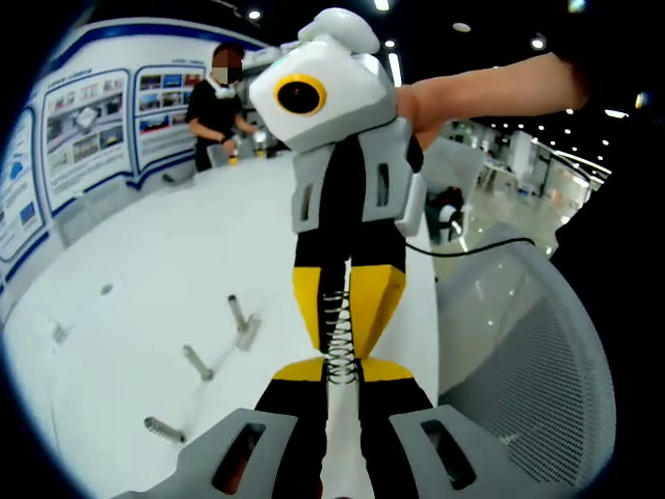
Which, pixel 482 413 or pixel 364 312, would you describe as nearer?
pixel 364 312

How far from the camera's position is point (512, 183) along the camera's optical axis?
12.440ft

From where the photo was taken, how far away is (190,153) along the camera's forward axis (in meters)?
1.898

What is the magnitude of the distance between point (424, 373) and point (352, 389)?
0.284 ft

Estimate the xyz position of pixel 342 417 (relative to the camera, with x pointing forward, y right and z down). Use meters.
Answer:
(0.175, 0.006, 0.161)

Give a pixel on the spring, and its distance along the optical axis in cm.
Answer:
(335, 331), 11.1 cm

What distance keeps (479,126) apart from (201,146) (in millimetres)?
6153

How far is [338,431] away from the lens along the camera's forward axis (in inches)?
6.32

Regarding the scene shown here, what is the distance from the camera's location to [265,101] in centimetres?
9.1

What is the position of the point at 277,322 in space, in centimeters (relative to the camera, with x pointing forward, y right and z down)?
(27.3, -7.6, 9.0)

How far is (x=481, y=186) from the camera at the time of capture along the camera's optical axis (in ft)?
13.849

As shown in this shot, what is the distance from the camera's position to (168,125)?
4.782ft

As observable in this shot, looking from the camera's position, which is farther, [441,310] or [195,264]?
[195,264]

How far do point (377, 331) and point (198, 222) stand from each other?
0.571m

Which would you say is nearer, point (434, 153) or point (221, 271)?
point (221, 271)

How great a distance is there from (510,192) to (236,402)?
6012 millimetres

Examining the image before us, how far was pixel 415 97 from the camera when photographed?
129 mm

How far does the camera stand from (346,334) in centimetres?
11.0
